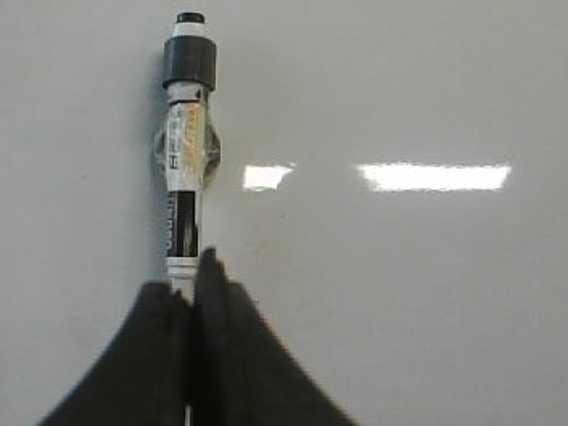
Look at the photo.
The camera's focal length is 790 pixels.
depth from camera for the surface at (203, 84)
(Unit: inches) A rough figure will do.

13 in or so.

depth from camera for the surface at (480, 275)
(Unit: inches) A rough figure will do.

15 in or so.

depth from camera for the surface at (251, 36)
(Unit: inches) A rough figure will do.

14 in or so.

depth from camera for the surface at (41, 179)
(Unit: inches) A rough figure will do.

14 in or so.

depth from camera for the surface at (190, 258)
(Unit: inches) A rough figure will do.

13 in or so.

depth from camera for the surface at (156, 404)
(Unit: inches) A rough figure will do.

3 in or so.

